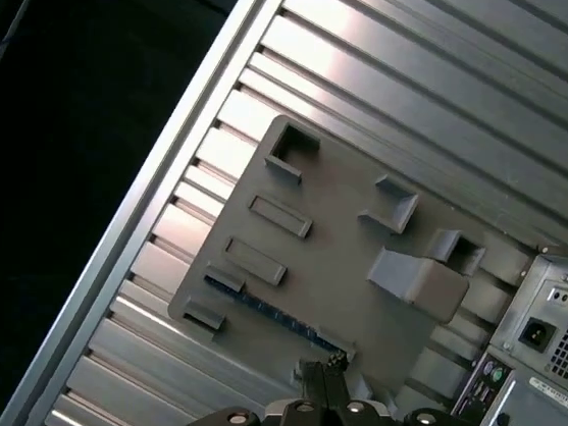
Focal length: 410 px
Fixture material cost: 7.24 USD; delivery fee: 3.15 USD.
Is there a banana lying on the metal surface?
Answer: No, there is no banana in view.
Straight-line distance, the memory stick at column 268, row 308 to the raised blocks at column 417, row 277? Roughly is fine.
Answer: Roughly 0.16 m in a straight line.
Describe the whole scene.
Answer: A flat grey plate with raised holders and rectangular frames sits on a ribbed metal surface, with a dark strip held along one side. Part of a metal computer-like case shows at the lower right, and a black gripper reaches in from the bottom. The area to the upper left is dark.
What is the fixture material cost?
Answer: 7.24 USD
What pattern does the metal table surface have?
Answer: Parallel grooves or ribs
